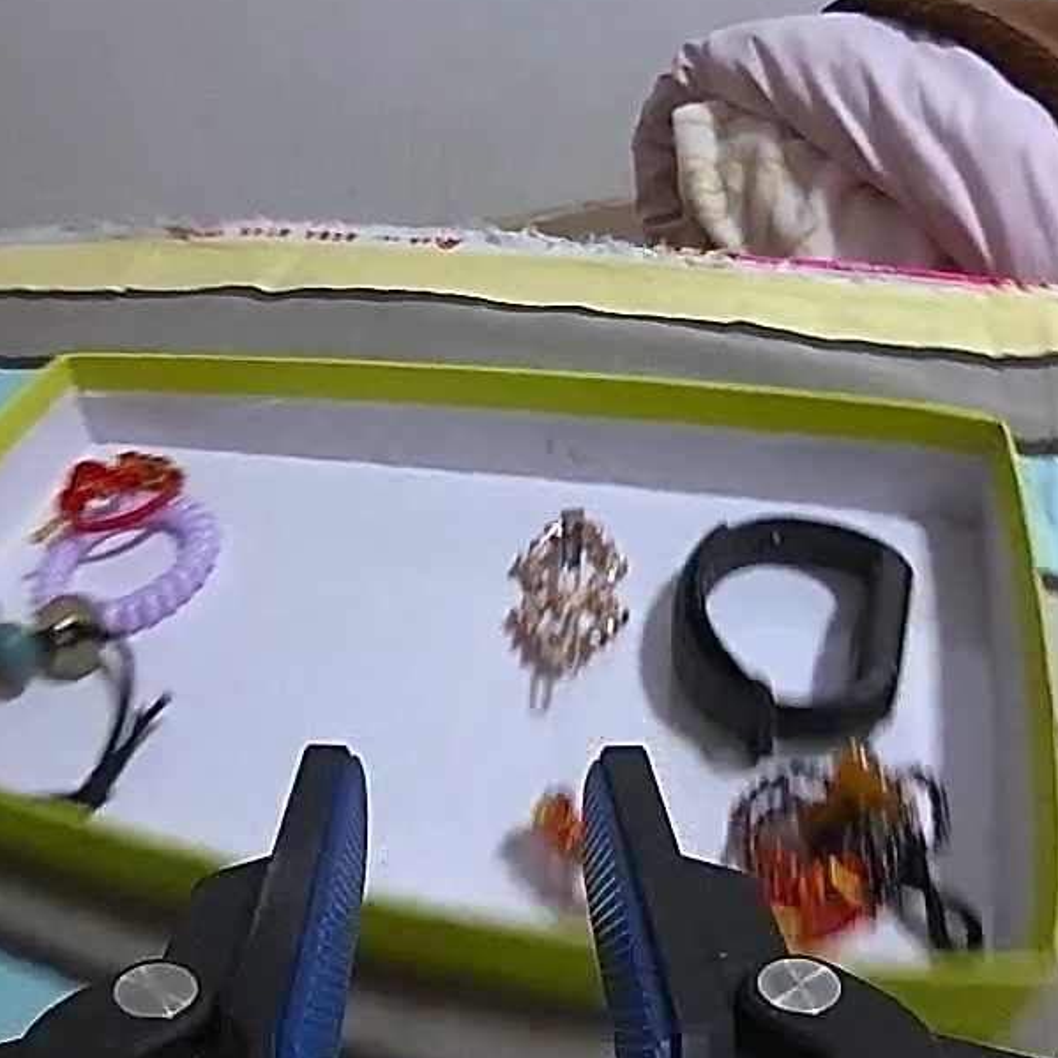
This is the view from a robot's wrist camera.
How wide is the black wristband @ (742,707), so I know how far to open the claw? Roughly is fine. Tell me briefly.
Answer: The real width of the black wristband @ (742,707) is roughly 2 inches.
